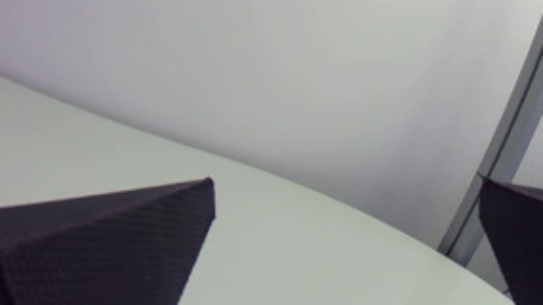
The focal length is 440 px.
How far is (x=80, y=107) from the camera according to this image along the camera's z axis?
780mm

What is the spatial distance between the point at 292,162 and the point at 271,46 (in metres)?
0.24

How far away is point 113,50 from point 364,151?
542 mm

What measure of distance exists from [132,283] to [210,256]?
0.45 meters

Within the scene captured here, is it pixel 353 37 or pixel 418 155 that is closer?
pixel 353 37

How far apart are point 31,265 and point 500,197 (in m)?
0.10

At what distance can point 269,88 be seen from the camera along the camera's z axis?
2.678ft

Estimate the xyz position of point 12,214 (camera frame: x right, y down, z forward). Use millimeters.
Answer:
(-43, 12, 63)

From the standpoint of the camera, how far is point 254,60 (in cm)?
79.0

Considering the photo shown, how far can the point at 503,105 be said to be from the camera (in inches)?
35.86

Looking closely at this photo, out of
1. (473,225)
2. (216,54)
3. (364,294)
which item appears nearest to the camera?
(364,294)

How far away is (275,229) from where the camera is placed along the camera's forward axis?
25.09 inches

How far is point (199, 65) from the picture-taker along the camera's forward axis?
2.558ft

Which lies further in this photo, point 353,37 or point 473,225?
point 353,37

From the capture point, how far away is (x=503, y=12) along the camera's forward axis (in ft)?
2.69

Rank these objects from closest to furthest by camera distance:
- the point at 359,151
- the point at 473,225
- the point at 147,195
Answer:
the point at 147,195, the point at 473,225, the point at 359,151

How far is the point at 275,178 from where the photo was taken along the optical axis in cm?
83.0

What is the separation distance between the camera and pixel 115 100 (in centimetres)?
78.3

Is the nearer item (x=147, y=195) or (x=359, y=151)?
(x=147, y=195)

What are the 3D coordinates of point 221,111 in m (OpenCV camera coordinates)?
(-0.095, -0.076, 0.821)

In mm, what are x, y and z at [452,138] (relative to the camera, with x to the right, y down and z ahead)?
(405, -25, 919)

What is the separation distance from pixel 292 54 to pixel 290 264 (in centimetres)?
40.3

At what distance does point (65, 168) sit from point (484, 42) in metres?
0.84
